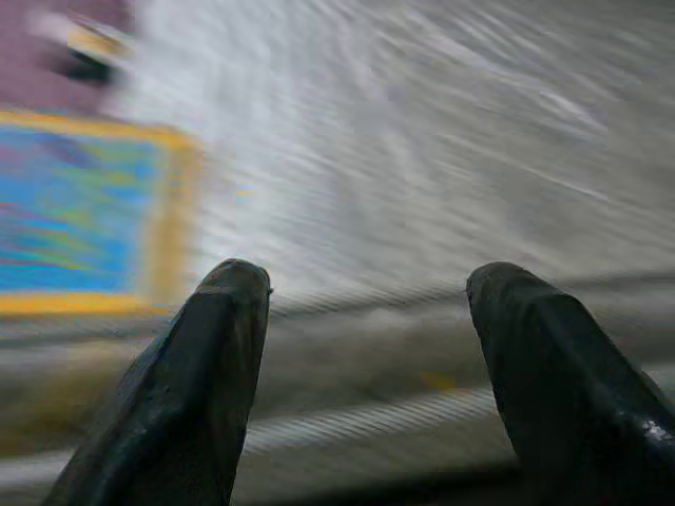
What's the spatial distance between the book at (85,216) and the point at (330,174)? The distance is about 16.1cm.
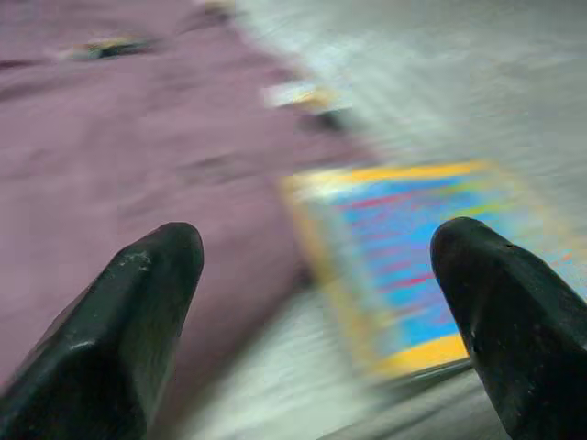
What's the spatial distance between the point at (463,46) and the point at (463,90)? The distance is about 16.2cm.
